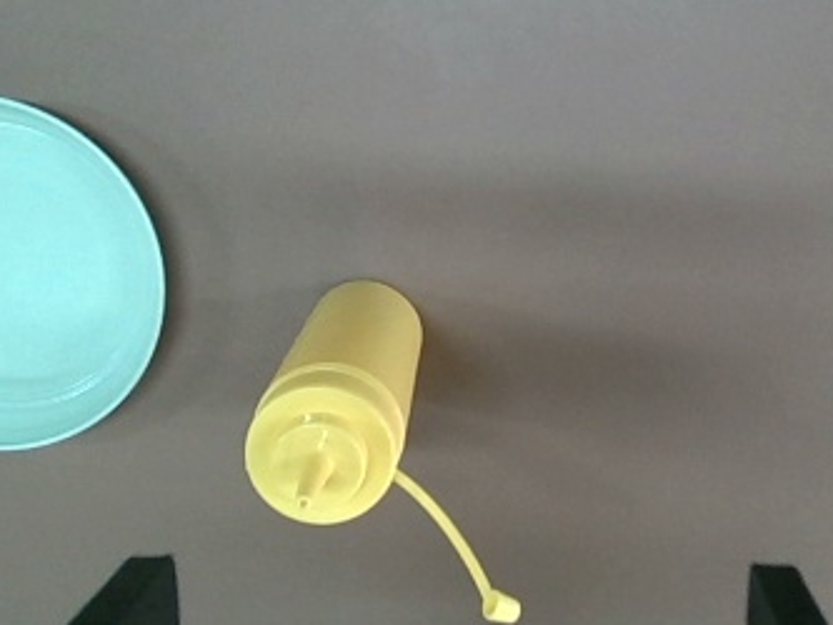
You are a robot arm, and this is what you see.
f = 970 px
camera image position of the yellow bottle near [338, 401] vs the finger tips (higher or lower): higher
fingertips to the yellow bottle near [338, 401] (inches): 9
